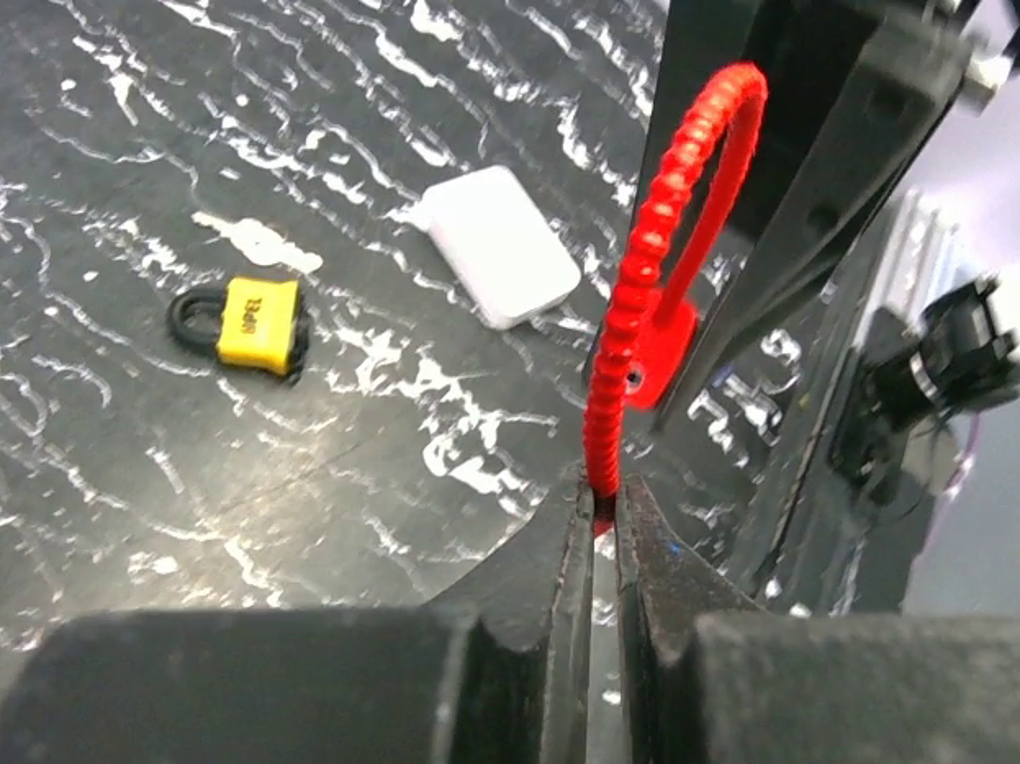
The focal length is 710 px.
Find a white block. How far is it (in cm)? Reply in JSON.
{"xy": [513, 265], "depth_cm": 47.8}
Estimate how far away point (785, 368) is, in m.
0.60
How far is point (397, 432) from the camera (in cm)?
42.1
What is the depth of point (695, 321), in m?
0.20
